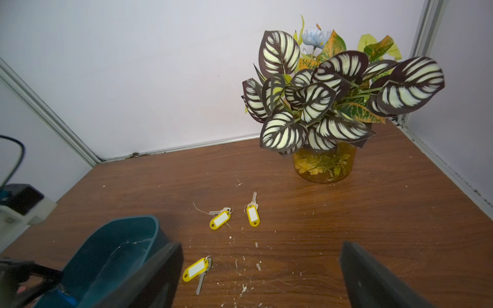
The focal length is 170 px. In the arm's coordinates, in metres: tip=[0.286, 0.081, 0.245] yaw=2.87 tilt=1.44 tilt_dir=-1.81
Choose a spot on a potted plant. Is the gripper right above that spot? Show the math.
Potted plant: at (317, 99)
Going straight down, the gripper lands: below the image
Offset right in the image ≈ 0.074 m
Offset up in the image ≈ 0.157 m
Image right, in the arm's axes = (cos(yaw), sin(yaw)) = (cos(2.87), sin(2.87)) = (-0.963, 0.268)
Image up, in the arm's axes = (-sin(yaw), cos(yaw)) = (-0.268, -0.963)
Move = offset right × image right + offset up × image up = 0.074 × (-0.963, 0.268) + 0.157 × (-0.268, -0.963) = (-0.113, -0.131) m
New position = tip + move = (0.286, 0.081) + (-0.113, -0.131) = (0.173, -0.050) m
Length of the move = √((-0.113)² + (-0.131)²) = 0.173 m
Lined up (within 0.02 m)? 0.173 ≥ 0.02, so no
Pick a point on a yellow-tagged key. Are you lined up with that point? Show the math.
Yellow-tagged key: at (223, 217)
Going straight down, the gripper lands: below the image
Offset right in the image ≈ -0.132 m
Offset up in the image ≈ 0.199 m
Image right, in the arm's axes = (cos(yaw), sin(yaw)) = (cos(2.87), sin(2.87)) = (-0.963, 0.268)
Image up, in the arm's axes = (-sin(yaw), cos(yaw)) = (-0.268, -0.963)
Move = offset right × image right + offset up × image up = -0.132 × (-0.963, 0.268) + 0.199 × (-0.268, -0.963) = (0.074, -0.227) m
New position = tip + move = (0.286, 0.081) + (0.074, -0.227) = (0.360, -0.146) m
Length of the move = √(0.074² + (-0.227)²) = 0.239 m
Lined up (within 0.02 m)? 0.239 ≥ 0.02, so no
